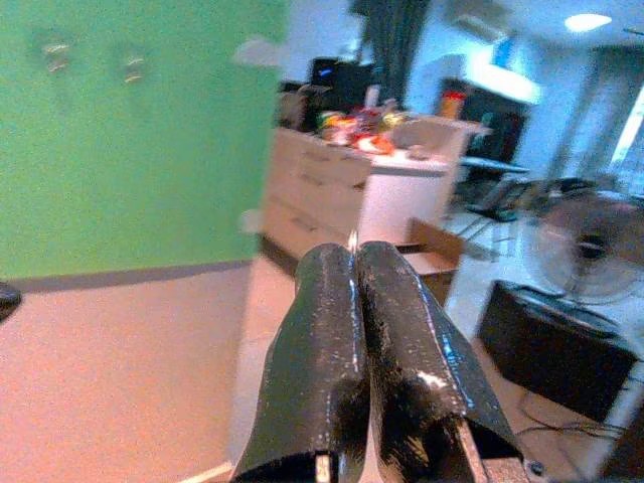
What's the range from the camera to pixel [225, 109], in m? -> It's about 0.645 meters away.
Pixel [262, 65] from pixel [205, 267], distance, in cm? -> approx 35.4 centimeters
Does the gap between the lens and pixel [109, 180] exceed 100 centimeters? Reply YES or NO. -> NO.
